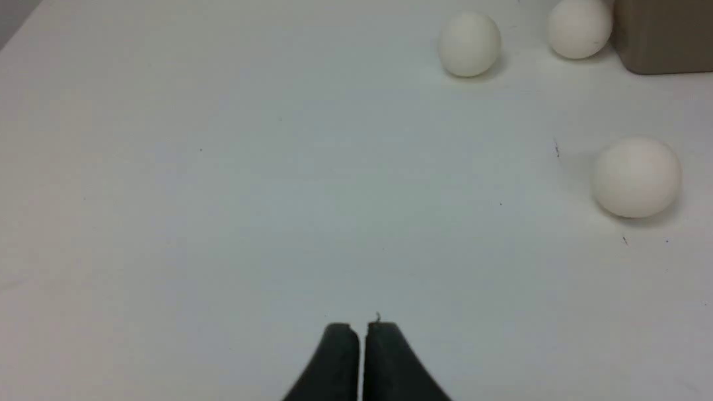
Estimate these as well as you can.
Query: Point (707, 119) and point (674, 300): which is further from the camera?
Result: Point (707, 119).
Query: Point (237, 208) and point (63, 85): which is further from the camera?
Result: Point (63, 85).
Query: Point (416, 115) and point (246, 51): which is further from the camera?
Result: Point (246, 51).
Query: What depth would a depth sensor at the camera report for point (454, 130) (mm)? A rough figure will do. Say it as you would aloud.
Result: Three hundred forty-eight millimetres.
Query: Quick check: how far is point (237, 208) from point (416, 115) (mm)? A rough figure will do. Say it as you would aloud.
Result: One hundred twenty-four millimetres.
